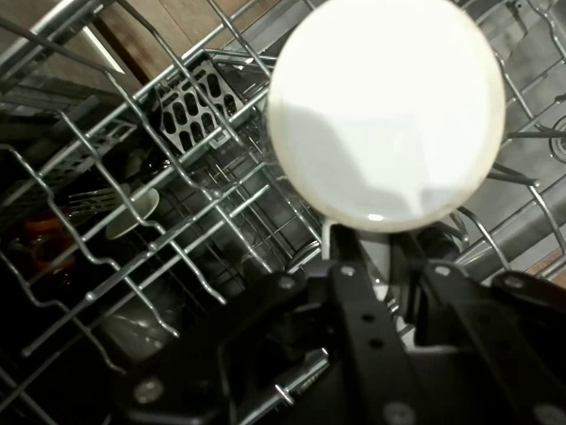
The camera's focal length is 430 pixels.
The camera sees the surface at <298, 146> at a depth of 5 in.
The camera sees the surface at <397, 382> at a depth of 3 in.
The camera sees the surface at <161, 389> at a depth of 3 in.
The camera sees the surface at <182, 143> at a depth of 19 in.
The camera sees the surface at <467, 243> at a depth of 13 in.
